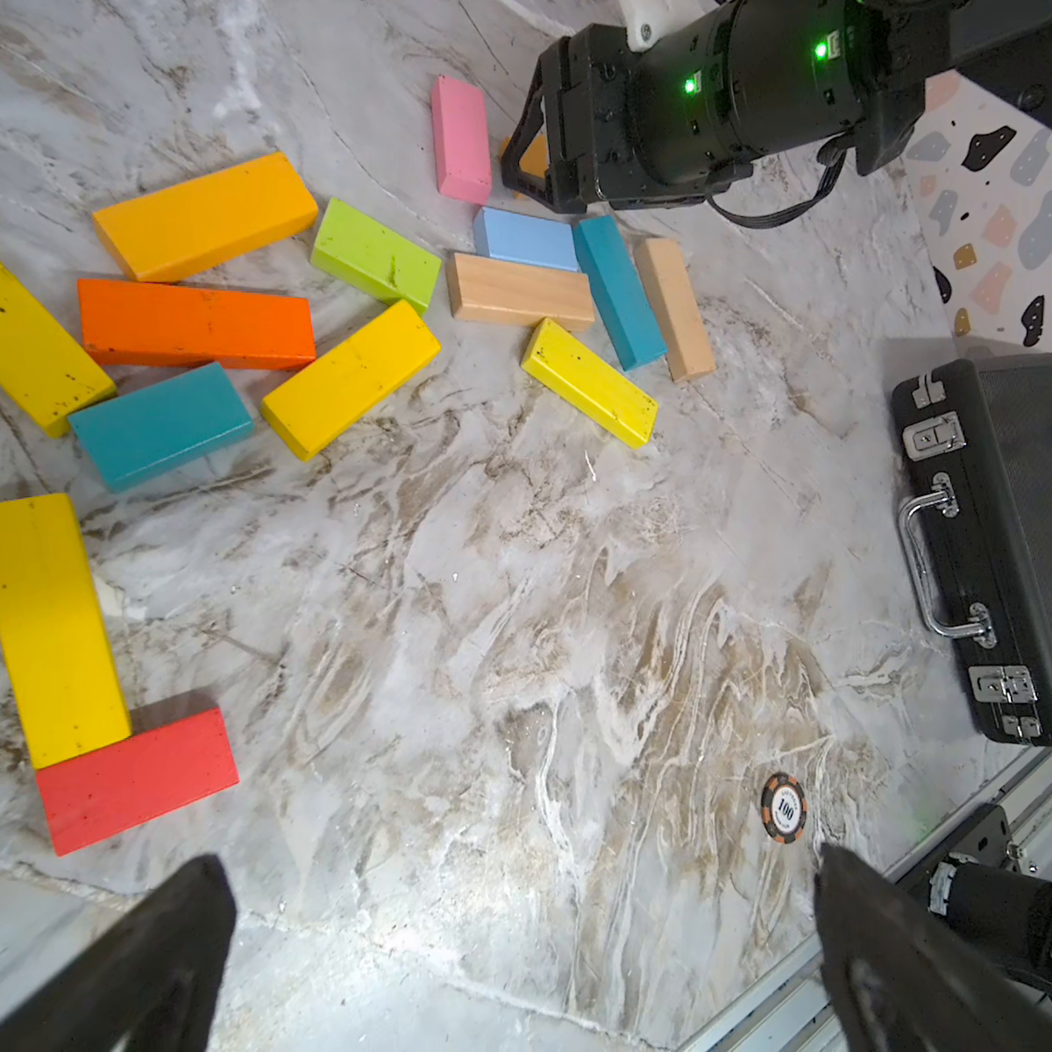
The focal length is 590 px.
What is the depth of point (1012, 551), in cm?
44.8
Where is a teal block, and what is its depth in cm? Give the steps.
Location: (165, 425)
Opposite edges: (146, 388), (179, 465)
Apparent span = sqrt((179 - 146)^2 + (465 - 388)^2) = 84 px
Actual span ≈ 3.3 cm
Depth = focal length * actual span / apparent span = 590 * 3.3 / 84 = 23.2 cm
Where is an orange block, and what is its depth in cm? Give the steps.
Location: (147, 323)
Opposite edges: (195, 364), (197, 288)
Apparent span = sqrt((197 - 195)^2 + (364 - 288)^2) = 76 px
Actual span ≈ 3.2 cm
Depth = focal length * actual span / apparent span = 590 * 3.2 / 76 = 24.8 cm
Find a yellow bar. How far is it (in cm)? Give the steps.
Location: (562, 363)
Opposite edges: (531, 339), (652, 427)
Apparent span = sqrt((652 - 531)^2 + (427 - 339)^2) = 150 px
Actual span ≈ 9.1 cm
Depth = focal length * actual span / apparent span = 590 * 9.1 / 150 = 35.8 cm
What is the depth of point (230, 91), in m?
0.295
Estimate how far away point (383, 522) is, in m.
0.294
